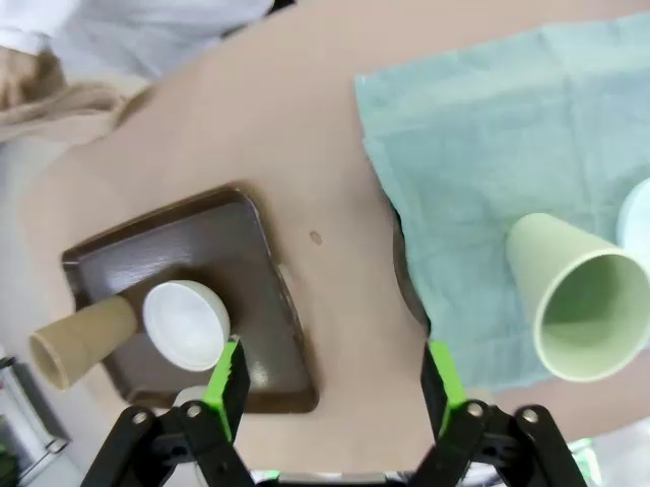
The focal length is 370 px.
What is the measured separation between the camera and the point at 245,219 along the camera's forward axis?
1.311 ft

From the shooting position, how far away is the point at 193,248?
430 millimetres

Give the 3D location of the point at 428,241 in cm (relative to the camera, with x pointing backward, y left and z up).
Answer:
(-34.4, -9.7, 1.0)

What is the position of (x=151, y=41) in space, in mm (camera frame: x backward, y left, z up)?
(-467, 273, 331)

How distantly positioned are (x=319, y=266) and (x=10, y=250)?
9.418ft

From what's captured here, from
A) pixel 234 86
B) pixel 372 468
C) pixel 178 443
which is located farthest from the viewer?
pixel 372 468

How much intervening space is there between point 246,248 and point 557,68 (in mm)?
372

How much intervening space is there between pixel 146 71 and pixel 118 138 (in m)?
0.20

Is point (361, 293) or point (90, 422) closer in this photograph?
point (361, 293)

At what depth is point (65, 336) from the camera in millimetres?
364

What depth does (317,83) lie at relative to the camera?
339mm

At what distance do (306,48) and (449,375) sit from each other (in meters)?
0.34

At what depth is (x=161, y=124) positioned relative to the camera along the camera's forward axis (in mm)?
397

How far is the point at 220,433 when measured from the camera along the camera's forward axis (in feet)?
0.29

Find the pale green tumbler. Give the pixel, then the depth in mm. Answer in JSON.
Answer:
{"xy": [576, 303], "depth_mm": 235}

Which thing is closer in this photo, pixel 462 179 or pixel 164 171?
pixel 462 179

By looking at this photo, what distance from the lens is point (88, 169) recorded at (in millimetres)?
450

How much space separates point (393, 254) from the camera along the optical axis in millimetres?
364
